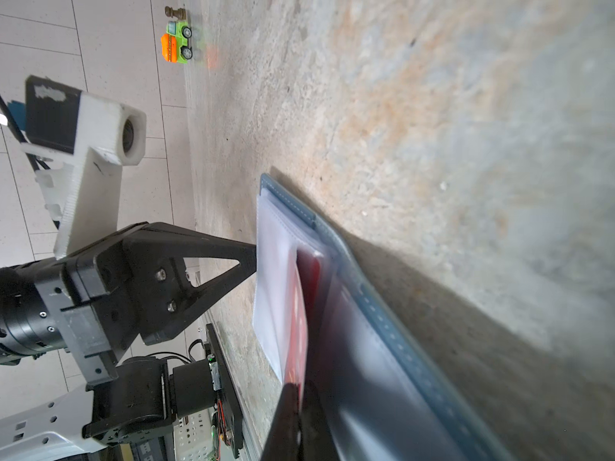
**What's nearer the camera in this picture, the orange-and-green toy car at (176, 42) or the surface at (433, 20)?**
Closer: the surface at (433, 20)

**Tell me the distance between the camera and the surface at (444, 153). Round it.**
Estimated at 6 cm.

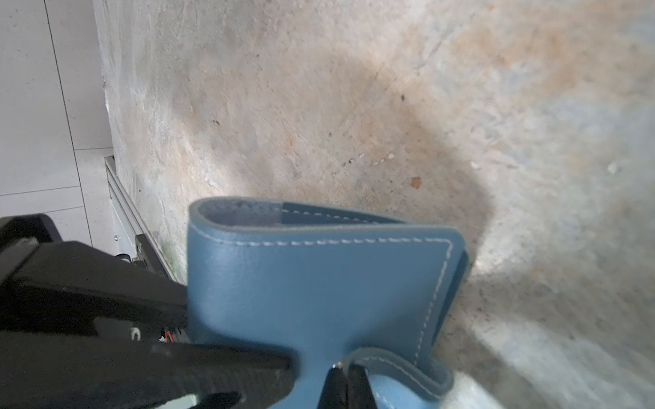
**What's nearer the camera in this picture, the cover at (319, 283) or the surface at (151, 227)?**
Closer: the cover at (319, 283)

**Tell me the distance between the camera and the surface at (358, 11). Round it.**
Estimated at 10 cm.

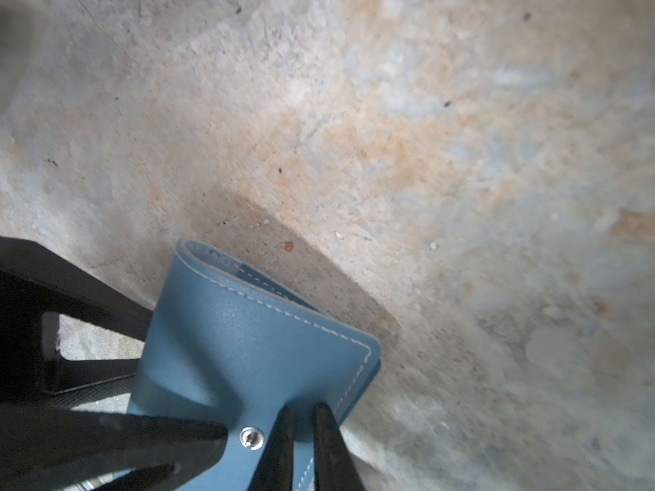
**Tell me the distance between the camera and the card holder at (244, 340). Round it.**
Estimated at 8 cm.

